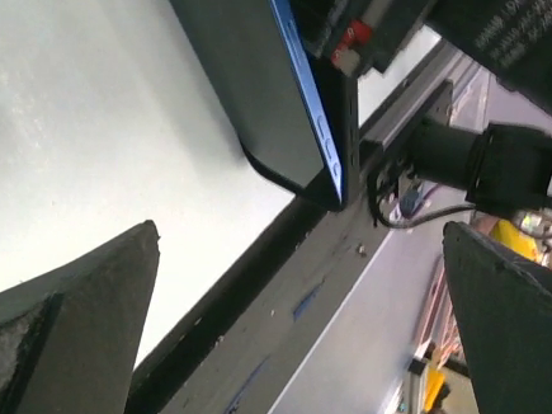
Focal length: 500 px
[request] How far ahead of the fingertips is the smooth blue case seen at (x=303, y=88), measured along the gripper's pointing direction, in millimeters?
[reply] 63mm
